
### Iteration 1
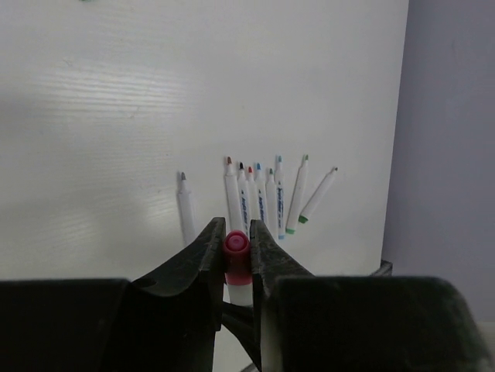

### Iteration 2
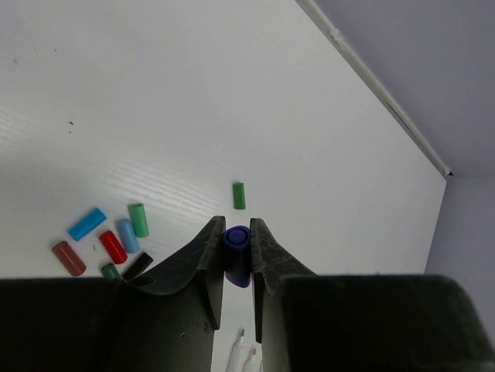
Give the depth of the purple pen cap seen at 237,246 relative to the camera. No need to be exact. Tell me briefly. 0.12 m.
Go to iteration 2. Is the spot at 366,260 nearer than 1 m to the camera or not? yes
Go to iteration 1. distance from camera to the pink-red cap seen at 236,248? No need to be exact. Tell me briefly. The camera is 0.12 m from the pink-red cap seen at 236,248.
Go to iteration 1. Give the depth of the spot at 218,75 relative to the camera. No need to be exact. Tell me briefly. I'd estimate 0.30 m.
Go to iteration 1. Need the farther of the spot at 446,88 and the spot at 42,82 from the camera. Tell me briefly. Looks like the spot at 446,88.
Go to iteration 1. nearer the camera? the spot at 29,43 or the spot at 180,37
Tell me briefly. the spot at 29,43
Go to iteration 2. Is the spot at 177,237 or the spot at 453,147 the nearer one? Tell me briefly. The nearer one is the spot at 177,237.
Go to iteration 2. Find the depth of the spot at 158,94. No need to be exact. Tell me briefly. Roughly 0.29 m.
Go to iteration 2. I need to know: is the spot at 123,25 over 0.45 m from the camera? no
